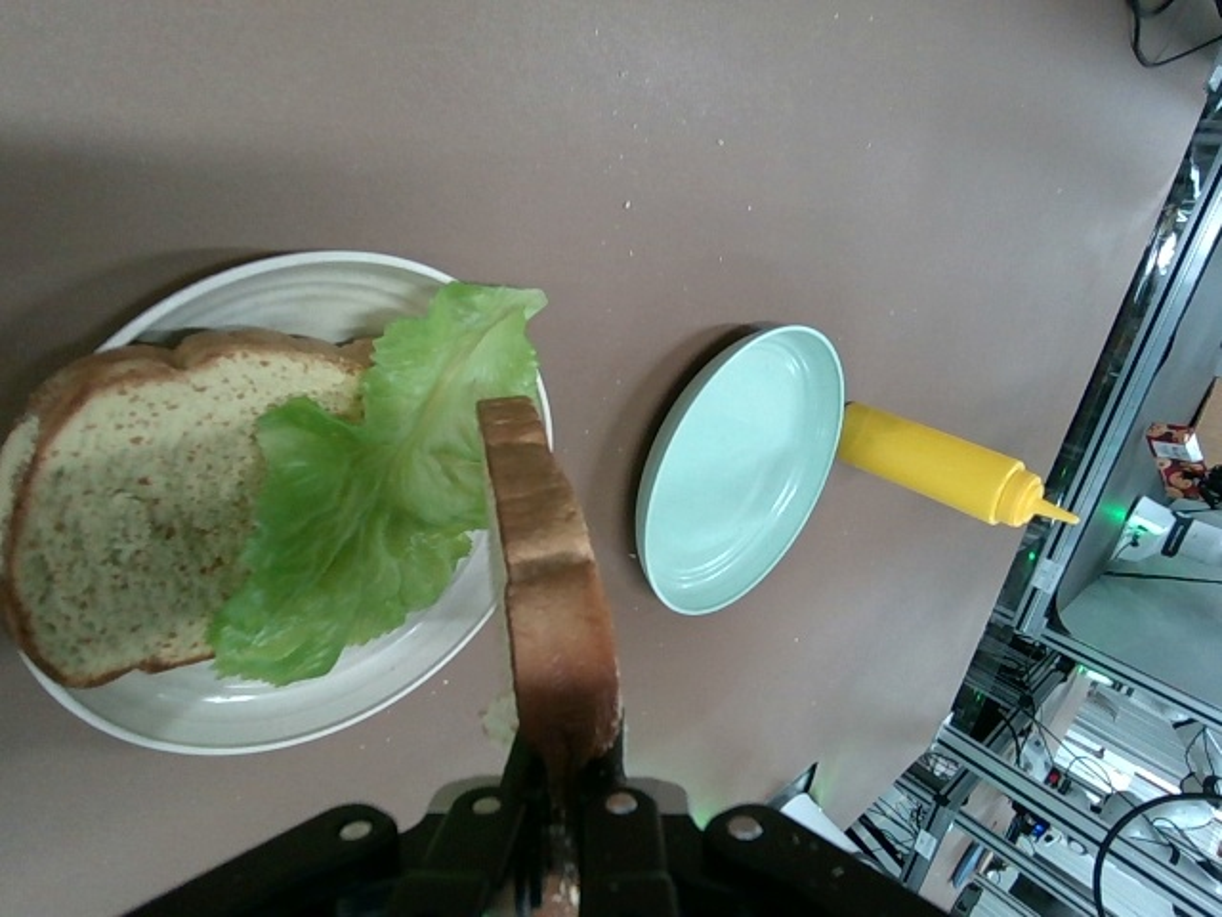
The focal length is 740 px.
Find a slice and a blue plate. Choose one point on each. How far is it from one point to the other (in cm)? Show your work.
Slice: at (134, 463), depth ≈ 20.6 cm
Blue plate: at (745, 447), depth ≈ 50.7 cm
Offset in the image plane ≈ 22.4 cm
Depth offset = 50.7 - 20.6 = 30.1 cm
Distance = sqrt(offset in the image plane^2 + depth offset^2) = sqrt(22.4^2 + 30.1^2) = 37.5 cm
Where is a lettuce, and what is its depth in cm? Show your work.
Pixel: (367, 507)
Opposite edges: (292, 680), (445, 285)
Size in the image = sqrt((445 - 292)^2 + (680 - 285)^2) = 424 px
True size ≈ 15.2 cm
Depth = focal length * true size / size in the image = 740 * 15.2 / 424 = 26.5 cm
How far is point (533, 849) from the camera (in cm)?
12.4
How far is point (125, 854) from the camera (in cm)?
30.0
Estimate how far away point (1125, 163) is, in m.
0.905
